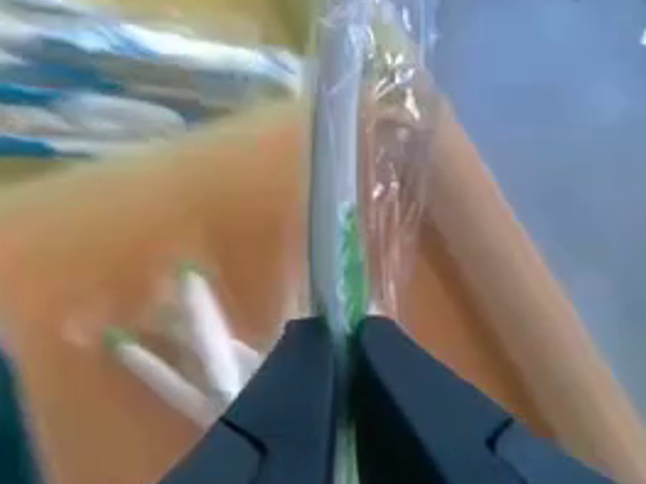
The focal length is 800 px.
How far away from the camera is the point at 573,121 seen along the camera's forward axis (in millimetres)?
1506

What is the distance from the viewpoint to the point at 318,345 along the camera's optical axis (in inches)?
3.74

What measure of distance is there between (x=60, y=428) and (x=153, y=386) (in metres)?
0.039

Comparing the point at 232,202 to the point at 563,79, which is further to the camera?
the point at 563,79

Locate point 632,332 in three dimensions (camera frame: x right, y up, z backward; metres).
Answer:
(0.501, -0.147, -1.333)

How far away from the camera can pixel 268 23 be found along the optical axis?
402 mm

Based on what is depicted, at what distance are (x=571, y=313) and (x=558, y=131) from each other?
1.256 m

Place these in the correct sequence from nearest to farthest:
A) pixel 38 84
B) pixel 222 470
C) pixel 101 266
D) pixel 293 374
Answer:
pixel 222 470 < pixel 293 374 < pixel 101 266 < pixel 38 84

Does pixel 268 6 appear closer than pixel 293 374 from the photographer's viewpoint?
No

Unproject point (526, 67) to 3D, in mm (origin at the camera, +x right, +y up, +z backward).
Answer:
(390, 337, -1546)

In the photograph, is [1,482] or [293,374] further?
[1,482]

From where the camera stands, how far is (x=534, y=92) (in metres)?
1.521

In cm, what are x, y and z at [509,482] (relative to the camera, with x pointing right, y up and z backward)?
(1.4, -1.9, -6.4)

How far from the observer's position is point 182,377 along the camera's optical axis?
1.038 ft

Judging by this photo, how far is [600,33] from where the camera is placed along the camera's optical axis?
1.616 metres

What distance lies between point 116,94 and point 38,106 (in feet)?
0.119

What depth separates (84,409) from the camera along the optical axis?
0.309 metres

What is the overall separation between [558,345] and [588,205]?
1.182m

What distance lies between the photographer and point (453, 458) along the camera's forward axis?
6.8cm

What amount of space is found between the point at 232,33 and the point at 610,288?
1.123 meters

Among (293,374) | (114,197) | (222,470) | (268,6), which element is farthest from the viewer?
(268,6)

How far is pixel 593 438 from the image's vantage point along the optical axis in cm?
31.0

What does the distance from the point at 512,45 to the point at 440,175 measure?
1.316m
